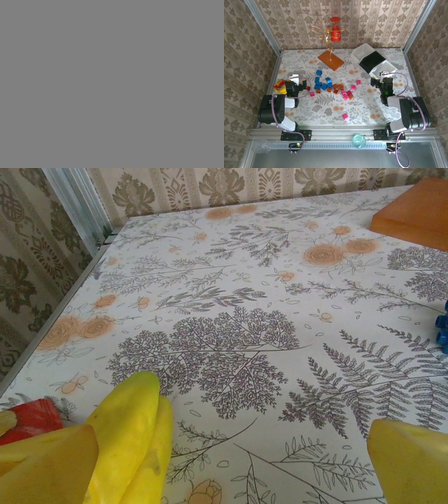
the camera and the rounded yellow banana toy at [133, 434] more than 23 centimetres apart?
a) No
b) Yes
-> a
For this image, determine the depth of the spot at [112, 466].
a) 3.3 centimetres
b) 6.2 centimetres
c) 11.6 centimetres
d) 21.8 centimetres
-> c
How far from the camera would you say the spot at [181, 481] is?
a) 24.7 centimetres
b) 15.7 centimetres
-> b
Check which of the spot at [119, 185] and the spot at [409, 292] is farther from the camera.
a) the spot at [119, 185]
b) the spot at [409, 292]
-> a
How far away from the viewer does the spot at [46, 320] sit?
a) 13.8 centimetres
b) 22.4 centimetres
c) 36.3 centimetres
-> c
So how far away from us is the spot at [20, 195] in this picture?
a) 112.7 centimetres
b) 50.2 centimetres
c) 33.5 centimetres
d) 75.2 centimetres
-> c
